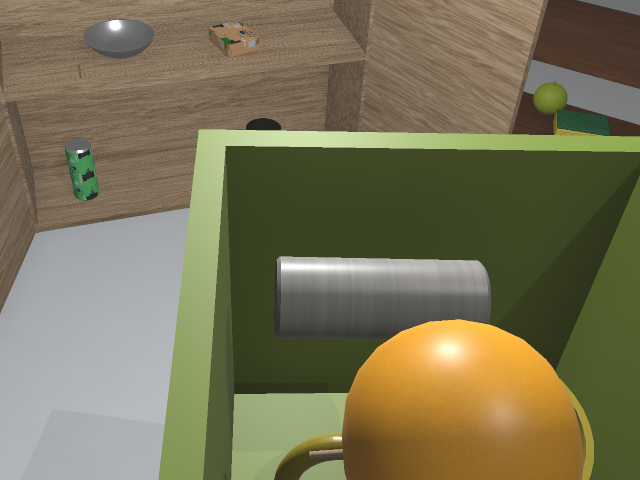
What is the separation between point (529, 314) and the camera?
38.2cm

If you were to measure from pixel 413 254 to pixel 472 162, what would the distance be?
2.21 inches

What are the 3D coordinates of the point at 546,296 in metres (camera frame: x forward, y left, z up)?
(0.373, -0.113, -0.028)

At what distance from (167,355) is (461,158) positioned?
1120 millimetres

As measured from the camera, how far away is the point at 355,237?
0.339m

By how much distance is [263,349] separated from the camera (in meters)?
0.389

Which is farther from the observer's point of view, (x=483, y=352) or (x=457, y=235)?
(x=457, y=235)

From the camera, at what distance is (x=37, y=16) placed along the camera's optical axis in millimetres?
1481

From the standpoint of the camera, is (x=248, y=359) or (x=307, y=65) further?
(x=307, y=65)

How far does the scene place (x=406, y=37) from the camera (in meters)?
1.442

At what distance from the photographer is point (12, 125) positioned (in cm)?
141.2

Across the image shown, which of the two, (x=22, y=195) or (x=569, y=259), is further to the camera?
(x=22, y=195)

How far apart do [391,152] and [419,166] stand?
14 mm

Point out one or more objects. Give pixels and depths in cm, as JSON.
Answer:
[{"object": "cylinder", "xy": [374, 296], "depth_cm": 28.9}]

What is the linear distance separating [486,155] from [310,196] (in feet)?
0.249

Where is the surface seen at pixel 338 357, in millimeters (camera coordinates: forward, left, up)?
(397, -10, -62)

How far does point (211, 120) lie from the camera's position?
177.1 cm

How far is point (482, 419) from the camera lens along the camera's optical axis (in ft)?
0.640
